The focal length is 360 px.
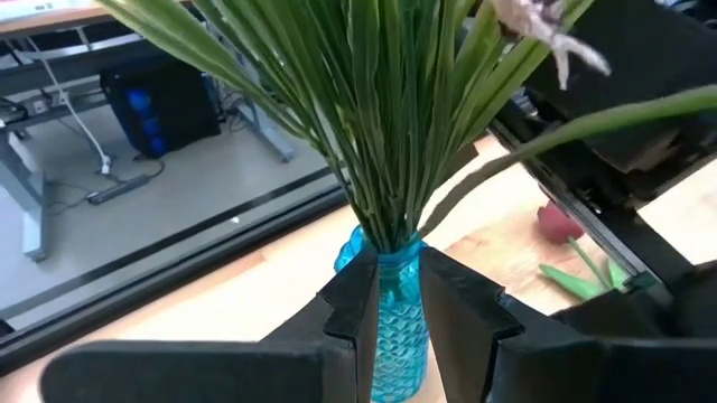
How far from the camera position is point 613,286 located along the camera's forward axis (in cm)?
30.6

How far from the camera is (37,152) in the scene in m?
2.229

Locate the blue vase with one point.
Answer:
[392,314]

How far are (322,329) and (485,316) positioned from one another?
29 mm

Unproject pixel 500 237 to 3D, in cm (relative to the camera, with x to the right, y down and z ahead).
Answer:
(13.9, 3.3, 36.4)

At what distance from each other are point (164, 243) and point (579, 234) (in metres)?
1.680

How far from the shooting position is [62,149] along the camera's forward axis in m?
2.249

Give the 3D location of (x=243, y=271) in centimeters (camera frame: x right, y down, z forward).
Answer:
(-11.2, 6.3, 34.4)

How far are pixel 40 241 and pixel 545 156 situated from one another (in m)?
2.080

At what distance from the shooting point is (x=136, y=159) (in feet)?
7.035

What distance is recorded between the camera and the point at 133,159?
2.146 metres

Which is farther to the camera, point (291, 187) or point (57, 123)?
point (57, 123)

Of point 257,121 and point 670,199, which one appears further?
point 257,121

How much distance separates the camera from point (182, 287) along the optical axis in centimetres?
33.1

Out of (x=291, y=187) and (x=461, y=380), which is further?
(x=291, y=187)

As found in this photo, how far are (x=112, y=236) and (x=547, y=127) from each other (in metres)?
1.938

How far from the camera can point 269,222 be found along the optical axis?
37.0cm

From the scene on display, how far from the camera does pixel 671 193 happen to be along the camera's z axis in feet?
1.329
